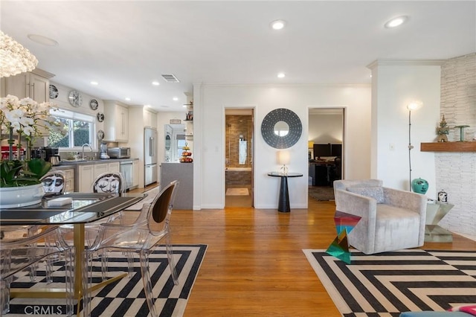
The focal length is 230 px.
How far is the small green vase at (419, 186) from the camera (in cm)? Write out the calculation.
Opposite edges: (411, 186), (428, 186)
Physical size ≈ 25.1 cm
Apparent size = 428 − 411 = 17 px
Depth = focal length × physical size / apparent size = 230 × 25.1 / 17 = 339.6 cm
